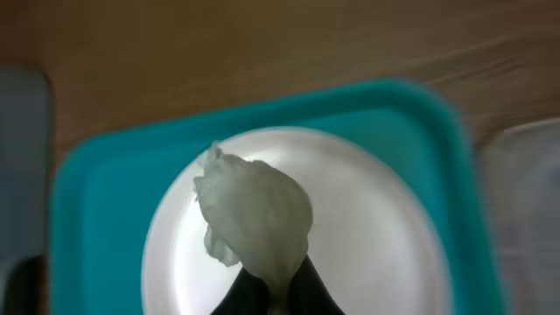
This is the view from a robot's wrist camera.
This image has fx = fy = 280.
Between the surface at (171, 178) and the white plate @ (367, 254), the distance is 15.2 centimetres.
The distance from the surface at (516, 156) to the surface at (255, 156) is 15.8 centimetres.
Judging by eye, the white plate @ (367, 254) is 17.1 centimetres from the camera.
From the viewpoint of this photo, the surface at (350, 296) is 17.2 centimetres away.
Comparing the surface at (378, 119) with the surface at (171, 178), the nearer to the camera is the surface at (378, 119).
